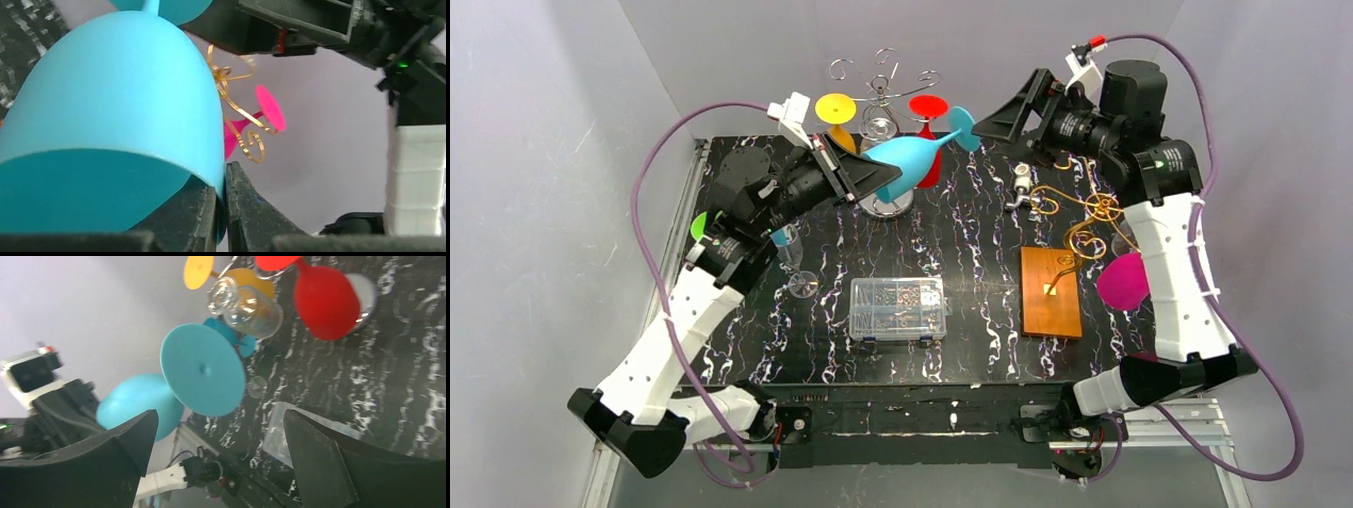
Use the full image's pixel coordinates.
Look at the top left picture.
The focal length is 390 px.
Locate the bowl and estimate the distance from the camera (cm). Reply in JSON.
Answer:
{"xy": [114, 126], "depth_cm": 10.0}

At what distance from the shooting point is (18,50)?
67.1cm

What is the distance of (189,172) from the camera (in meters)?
0.112

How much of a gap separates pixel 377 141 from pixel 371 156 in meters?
0.034

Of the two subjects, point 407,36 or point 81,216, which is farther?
point 407,36

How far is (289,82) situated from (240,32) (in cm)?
41.1

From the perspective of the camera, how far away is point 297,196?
82.2 cm

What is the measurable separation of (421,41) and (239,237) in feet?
1.092

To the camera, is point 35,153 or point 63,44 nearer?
point 35,153

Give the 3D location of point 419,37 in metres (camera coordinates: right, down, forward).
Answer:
(0.178, -0.079, 0.342)

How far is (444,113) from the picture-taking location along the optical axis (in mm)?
357

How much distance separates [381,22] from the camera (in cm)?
33.7

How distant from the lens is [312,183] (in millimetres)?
802

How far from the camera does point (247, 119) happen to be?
0.570 meters

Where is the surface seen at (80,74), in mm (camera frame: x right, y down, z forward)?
(-42, -15, 114)

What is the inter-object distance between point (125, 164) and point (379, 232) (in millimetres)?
465

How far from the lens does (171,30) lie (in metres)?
0.147

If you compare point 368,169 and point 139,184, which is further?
point 368,169
